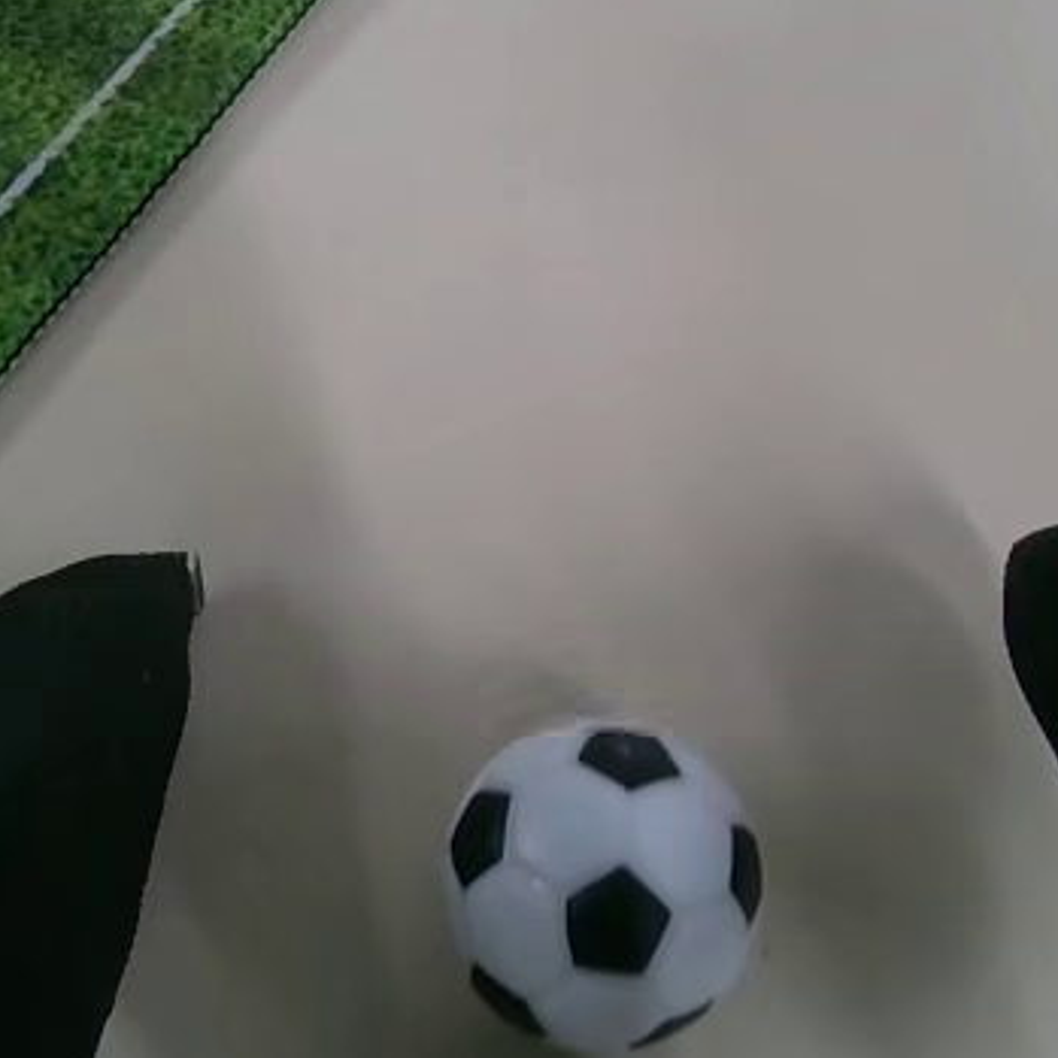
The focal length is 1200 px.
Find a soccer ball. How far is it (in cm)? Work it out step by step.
Position in the image: (607, 874)
Edges: (567, 1047), (635, 730)
Size in the image = √((635 - 567)² + (1047 - 730)²) = 324 px
Real size ≈ 2.0 cm
Distance = focal length · real size / size in the image = 1200 · 2.0 / 324 = 7.4 cm
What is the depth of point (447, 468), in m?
0.111
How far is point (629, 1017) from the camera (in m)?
0.072
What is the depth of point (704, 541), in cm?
11.0
